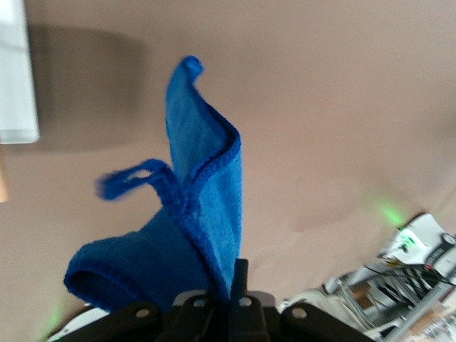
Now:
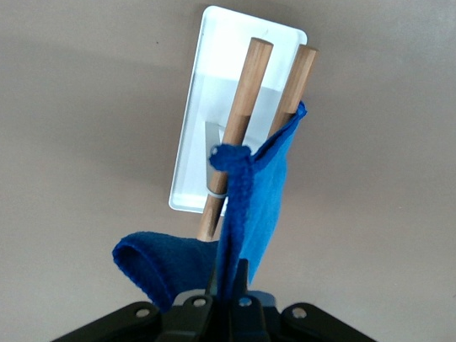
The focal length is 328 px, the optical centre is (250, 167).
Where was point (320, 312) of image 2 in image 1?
on the gripper
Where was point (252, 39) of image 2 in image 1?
out of view
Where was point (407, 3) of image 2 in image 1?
out of view
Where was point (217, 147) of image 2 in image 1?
moved
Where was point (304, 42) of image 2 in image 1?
out of view
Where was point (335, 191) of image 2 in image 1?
[137, 96]
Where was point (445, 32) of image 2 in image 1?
out of view
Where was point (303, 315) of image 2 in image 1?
on the gripper
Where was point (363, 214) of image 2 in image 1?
hidden
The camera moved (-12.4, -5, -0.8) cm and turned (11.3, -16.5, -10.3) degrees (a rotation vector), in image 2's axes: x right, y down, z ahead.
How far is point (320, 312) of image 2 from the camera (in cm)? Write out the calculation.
Same point in image 1: it moves with the camera, so can't triangulate
Depth by eye ~ 11.1 cm
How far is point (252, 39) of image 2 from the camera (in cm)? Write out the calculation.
Same point in image 1: out of view, so can't triangulate
Depth by eye ~ 20.5 cm
